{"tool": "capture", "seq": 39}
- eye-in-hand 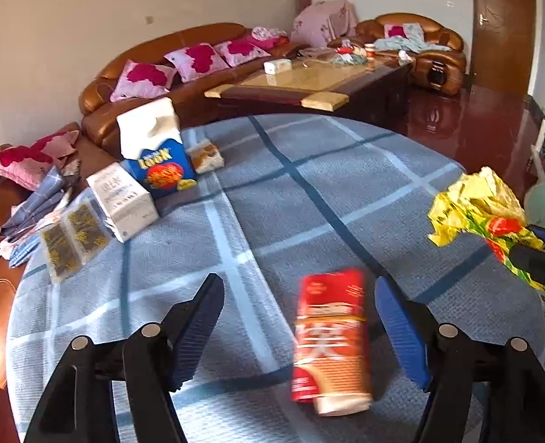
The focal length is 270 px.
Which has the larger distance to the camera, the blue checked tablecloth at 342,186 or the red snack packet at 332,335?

blue checked tablecloth

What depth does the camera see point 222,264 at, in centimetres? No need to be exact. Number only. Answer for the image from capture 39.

22

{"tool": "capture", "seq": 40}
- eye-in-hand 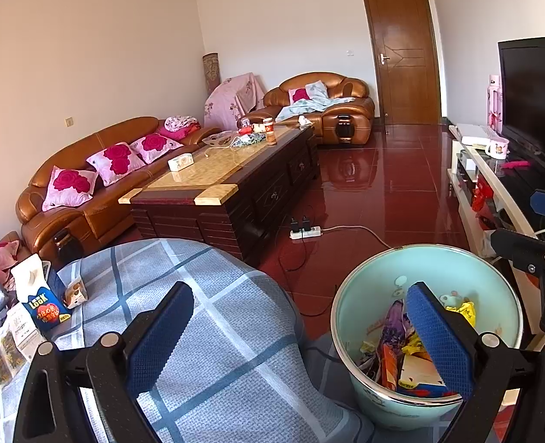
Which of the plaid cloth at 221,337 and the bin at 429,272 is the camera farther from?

bin

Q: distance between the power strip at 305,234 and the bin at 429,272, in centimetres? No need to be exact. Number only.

108

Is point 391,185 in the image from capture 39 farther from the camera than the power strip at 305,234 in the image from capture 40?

no

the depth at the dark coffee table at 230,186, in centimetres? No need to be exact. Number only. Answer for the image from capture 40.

108

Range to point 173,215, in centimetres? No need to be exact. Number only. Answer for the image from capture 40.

120

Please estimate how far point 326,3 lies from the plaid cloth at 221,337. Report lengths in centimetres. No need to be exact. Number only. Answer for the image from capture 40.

392

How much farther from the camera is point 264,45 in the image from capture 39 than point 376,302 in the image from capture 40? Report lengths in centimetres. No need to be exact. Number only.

189

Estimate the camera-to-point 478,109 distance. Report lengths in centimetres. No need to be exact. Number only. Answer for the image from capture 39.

176

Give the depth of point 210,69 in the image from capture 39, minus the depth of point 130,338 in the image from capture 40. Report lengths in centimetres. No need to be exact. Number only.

187

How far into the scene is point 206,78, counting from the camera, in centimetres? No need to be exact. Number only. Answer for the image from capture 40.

372

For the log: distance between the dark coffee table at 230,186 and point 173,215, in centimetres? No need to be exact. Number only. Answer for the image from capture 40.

34

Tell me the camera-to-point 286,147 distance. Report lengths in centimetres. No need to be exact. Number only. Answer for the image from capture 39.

34

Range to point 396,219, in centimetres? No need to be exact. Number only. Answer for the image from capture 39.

22

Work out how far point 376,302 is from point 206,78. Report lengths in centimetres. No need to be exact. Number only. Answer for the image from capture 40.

431

